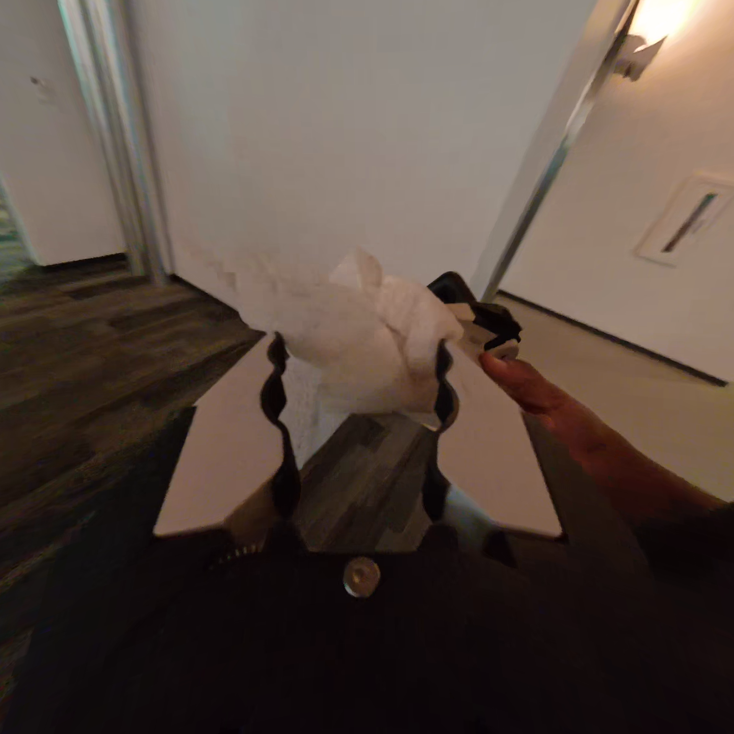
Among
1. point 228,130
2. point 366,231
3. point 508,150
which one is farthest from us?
point 228,130

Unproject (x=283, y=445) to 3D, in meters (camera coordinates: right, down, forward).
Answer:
(-0.021, 0.020, 0.079)

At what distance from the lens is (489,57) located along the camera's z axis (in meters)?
1.035

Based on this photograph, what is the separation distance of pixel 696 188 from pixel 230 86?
12.308 ft

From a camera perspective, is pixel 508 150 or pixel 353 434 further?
pixel 353 434

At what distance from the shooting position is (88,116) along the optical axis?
2006 millimetres

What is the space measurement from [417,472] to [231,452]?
5.401 feet

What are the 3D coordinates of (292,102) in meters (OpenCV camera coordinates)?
(-0.345, -1.222, 1.422)

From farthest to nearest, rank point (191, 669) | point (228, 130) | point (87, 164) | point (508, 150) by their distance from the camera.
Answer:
1. point (87, 164)
2. point (228, 130)
3. point (508, 150)
4. point (191, 669)

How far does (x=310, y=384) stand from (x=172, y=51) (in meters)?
2.405

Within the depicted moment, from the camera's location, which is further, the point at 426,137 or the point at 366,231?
the point at 366,231

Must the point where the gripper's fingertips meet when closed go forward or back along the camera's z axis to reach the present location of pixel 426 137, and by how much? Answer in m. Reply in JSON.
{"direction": "forward", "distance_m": 1.071}

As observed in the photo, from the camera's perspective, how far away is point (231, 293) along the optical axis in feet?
7.481

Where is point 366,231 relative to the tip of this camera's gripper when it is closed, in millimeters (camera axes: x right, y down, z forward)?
(-5, -657, 1378)

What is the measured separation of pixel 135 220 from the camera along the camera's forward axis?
7.177ft

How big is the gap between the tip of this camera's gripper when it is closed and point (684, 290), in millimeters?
4326

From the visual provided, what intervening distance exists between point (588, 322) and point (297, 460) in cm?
432.7

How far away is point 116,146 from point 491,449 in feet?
9.445

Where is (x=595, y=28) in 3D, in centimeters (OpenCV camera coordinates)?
(75.3, -111.6, 101.5)

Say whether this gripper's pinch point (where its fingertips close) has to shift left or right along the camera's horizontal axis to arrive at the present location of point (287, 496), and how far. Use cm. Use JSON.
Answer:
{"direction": "left", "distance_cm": 1.8}

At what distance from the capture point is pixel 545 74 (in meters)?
0.991

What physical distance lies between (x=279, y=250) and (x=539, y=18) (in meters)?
1.446

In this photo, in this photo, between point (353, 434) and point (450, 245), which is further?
point (353, 434)

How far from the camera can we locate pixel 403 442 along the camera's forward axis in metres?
1.742

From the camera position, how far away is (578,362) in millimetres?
2994

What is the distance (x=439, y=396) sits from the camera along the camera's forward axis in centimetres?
10.7

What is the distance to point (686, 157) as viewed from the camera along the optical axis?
2.643 meters
